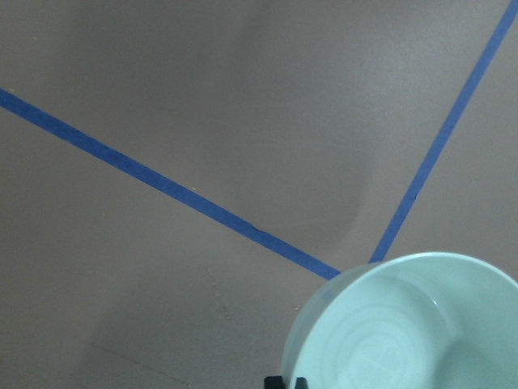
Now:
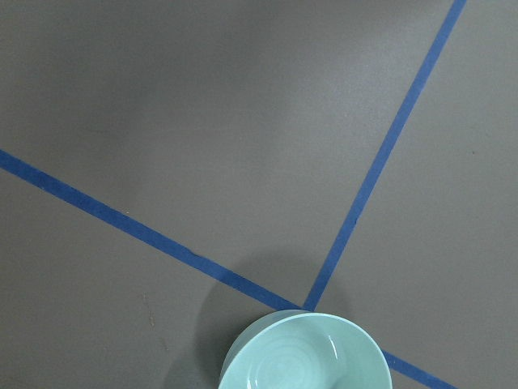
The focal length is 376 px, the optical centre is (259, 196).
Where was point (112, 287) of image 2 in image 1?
[180, 259]
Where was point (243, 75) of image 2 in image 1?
[306, 49]
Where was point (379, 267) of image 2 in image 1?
[437, 244]
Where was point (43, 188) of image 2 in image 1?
[115, 165]
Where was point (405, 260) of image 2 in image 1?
[464, 238]
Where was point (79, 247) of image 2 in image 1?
[150, 221]
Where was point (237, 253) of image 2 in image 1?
[298, 228]
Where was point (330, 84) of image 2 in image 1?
[396, 56]
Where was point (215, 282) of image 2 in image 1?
[277, 256]
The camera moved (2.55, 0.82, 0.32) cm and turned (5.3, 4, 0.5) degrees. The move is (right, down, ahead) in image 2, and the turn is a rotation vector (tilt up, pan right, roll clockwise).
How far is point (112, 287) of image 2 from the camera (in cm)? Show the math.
In image 1: (180, 259)
Lens distortion: small
Without the rotation = (180, 259) rotated by (-5.3, -4, -0.5) degrees = (151, 298)
Disparity in x = 151 - 112 = 39 px
Pixels from centre = 151 - 259 = -108 px
Depth = (focal length * move right - pixels from centre * move ahead) / disparity = (376 * 2.55 - (-108) * 0.32) / 39 = (958.8 - (-34.56)) / 39 = 993.36 / 39 = 25.5 cm
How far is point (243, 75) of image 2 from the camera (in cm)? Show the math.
In image 1: (306, 49)
Lens distortion: small
Without the rotation = (306, 49) rotated by (-5.3, -4, -0.5) degrees = (277, 88)
Disparity in x = 277 - 243 = 34 px
Pixels from centre = 277 - 259 = 18 px
Depth = (focal length * move right - pixels from centre * move ahead) / disparity = (376 * 2.55 - 18 * 0.32) / 34 = (958.8 - 5.76) / 34 = 953.04 / 34 = 28.0 cm
